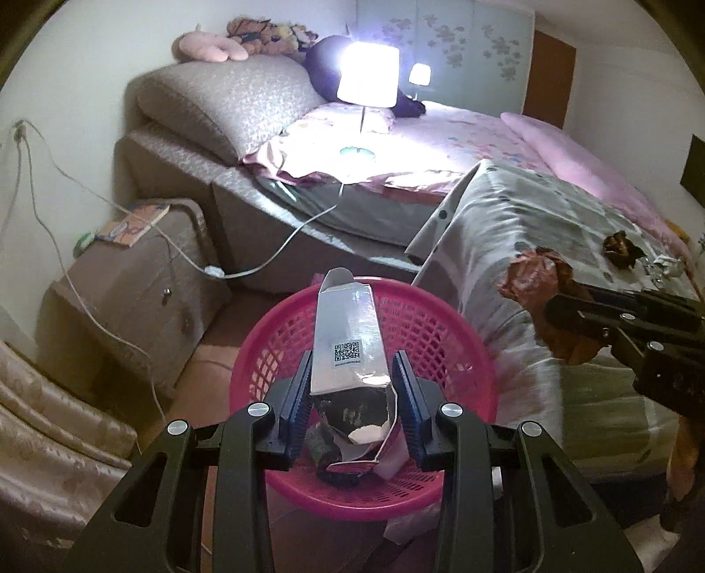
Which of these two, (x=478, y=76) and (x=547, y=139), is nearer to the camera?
(x=547, y=139)

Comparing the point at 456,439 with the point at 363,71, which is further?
the point at 363,71

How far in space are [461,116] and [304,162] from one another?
1437mm

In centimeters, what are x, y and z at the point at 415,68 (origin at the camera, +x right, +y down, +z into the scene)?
(52.0, -187.3, 165.3)

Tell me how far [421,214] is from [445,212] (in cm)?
22.6

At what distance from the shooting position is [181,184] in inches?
25.88

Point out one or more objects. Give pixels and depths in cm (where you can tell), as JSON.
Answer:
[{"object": "pink basket", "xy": [445, 326], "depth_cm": 24.0}, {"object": "lit lamp", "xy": [368, 76], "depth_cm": 53.9}, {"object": "silver carton", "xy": [347, 334], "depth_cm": 12.4}, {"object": "wrapper", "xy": [533, 282]}, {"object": "bedside cabinet", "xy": [131, 282], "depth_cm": 49.7}]

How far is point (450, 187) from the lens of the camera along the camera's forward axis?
2.114 ft

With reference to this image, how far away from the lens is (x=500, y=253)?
0.226 m

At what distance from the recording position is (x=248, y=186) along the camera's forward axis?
2.270ft

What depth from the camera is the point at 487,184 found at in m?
0.317

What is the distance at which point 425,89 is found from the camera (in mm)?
2655

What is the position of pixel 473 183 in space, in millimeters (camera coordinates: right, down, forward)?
(175, -159, 345)

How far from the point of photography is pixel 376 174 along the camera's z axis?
2.241ft

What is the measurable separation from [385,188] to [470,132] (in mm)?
863

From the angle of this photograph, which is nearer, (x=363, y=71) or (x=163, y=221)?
(x=363, y=71)

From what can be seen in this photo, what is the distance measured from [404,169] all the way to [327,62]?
0.956 m

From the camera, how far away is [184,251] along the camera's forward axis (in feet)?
2.145
